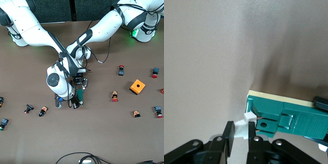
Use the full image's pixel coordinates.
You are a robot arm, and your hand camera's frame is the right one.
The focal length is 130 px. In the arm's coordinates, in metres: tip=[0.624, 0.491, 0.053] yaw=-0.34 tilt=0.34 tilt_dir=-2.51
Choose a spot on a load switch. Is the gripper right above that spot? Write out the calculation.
Load switch: pixel (299, 119)
Spot straight below the gripper: (239, 130)
Gap right in the picture ≈ 0.075 m
Gap up in the picture ≈ 0.002 m
Picture right, in the arm's axes = (cos(yaw), sin(yaw)) = (cos(-0.34), sin(-0.34)) = (0.943, -0.333)
Picture up, in the arm's axes = (-sin(yaw), cos(yaw)) = (0.333, 0.943)
Move = gap right * picture right + gap up * picture up = 0.075 * (0.943, -0.333) + 0.002 * (0.333, 0.943) = (0.071, -0.023) m
New position = tip + move = (0.624, 0.491) + (0.071, -0.023) = (0.695, 0.468) m
Length of the move = sqrt(0.071^2 + (-0.023)^2) = 0.075 m
Lined up (within 0.02 m)? 0.075 >= 0.02, so no
